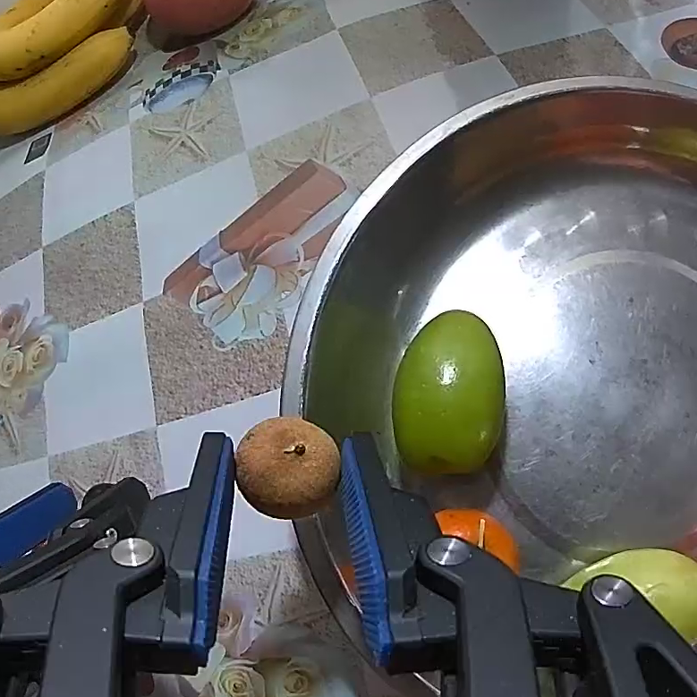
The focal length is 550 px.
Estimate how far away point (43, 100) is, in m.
0.335
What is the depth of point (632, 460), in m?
0.155
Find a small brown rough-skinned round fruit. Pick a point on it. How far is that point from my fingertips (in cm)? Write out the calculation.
Where the fingertips would meet: at (285, 459), depth ≈ 12.9 cm
Small brown rough-skinned round fruit: at (285, 458), depth ≈ 12.5 cm
Ahead = object depth − fingertip depth = 12.5 − 12.9 = -0.4 cm
Right of the fingertips ≈ 0.0 cm
Down from the fingertips ≈ -0.2 cm
Straight-line distance = √(ahead² + right² + down²) = √((-0.4)² + 0.0² + (-0.2)²) = 0.4 cm
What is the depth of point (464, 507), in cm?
17.2
